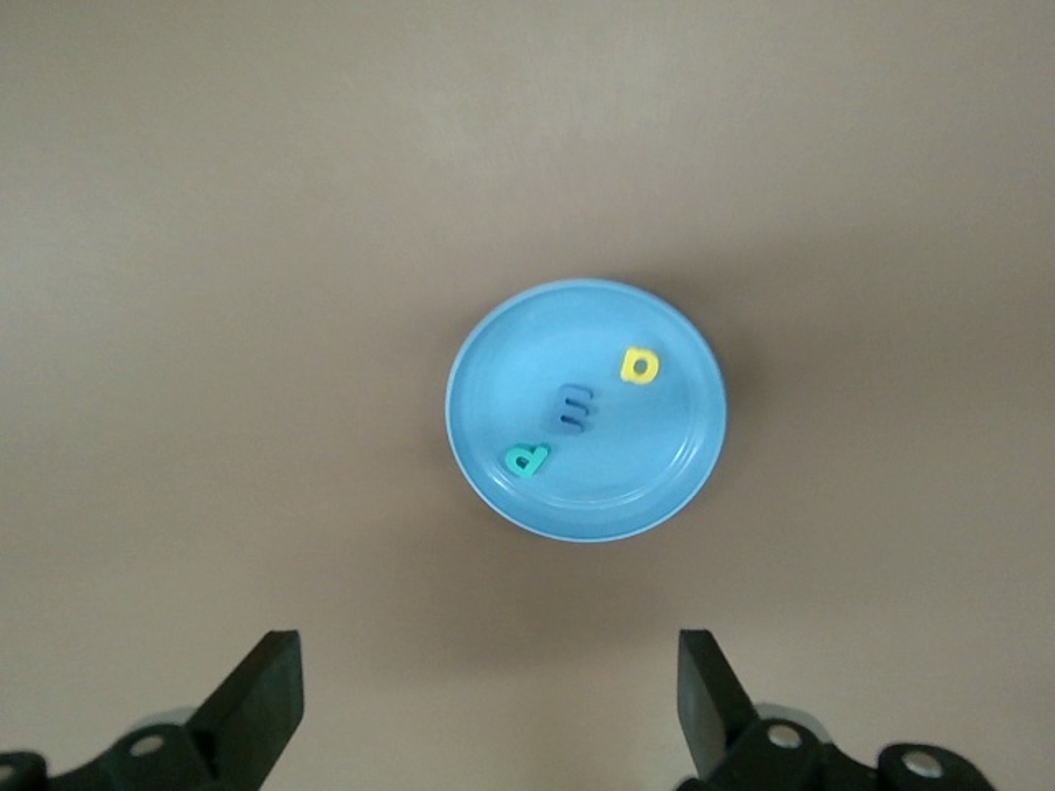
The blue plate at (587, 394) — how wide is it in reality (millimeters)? Something like 195 millimeters.
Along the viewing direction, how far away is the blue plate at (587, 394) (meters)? 0.458 meters.
